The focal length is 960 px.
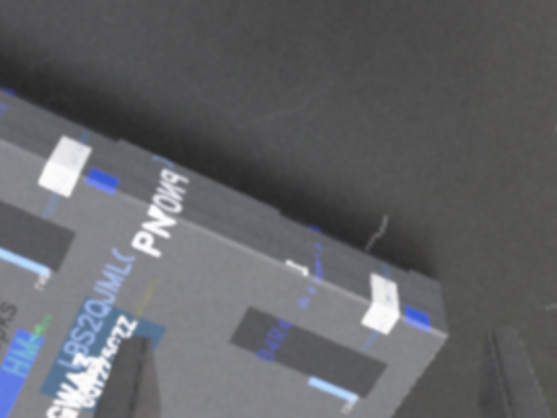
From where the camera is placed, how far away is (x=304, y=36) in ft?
0.678

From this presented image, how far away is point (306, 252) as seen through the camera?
0.217m

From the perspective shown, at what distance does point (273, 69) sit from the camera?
8.30 inches

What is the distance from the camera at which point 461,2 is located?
0.660ft

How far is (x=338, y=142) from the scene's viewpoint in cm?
21.9
